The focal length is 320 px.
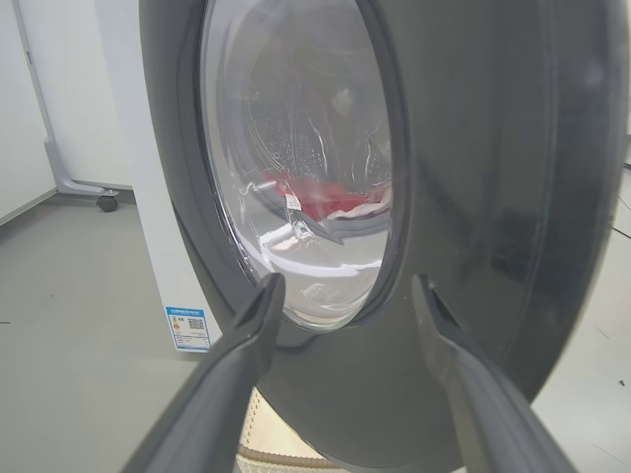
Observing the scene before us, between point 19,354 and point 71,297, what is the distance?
0.466ft

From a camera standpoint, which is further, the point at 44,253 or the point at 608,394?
the point at 44,253

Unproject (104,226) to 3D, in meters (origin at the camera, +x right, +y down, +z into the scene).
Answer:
(-0.562, -0.025, 0.925)

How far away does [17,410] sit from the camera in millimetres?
499

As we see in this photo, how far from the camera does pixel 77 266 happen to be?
0.787m

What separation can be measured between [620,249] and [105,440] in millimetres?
1541

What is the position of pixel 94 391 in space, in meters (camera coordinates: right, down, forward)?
(-0.342, 0.241, 0.535)

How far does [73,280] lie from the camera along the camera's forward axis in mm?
746

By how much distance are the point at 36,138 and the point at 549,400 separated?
4.362 feet

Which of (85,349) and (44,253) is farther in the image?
(44,253)

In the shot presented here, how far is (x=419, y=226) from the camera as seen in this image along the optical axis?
128 mm

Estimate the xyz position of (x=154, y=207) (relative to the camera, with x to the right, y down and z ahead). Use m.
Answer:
(-0.202, -0.037, 0.434)

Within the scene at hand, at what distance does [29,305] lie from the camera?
0.679m

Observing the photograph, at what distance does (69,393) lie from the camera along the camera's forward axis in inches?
20.83

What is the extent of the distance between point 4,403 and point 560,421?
2.920ft

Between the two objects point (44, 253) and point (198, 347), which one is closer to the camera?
point (198, 347)

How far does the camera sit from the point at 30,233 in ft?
2.894

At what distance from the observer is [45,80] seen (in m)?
0.843

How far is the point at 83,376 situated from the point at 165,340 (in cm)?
12.7

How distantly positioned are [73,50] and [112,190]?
373 millimetres

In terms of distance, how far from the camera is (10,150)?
827 mm
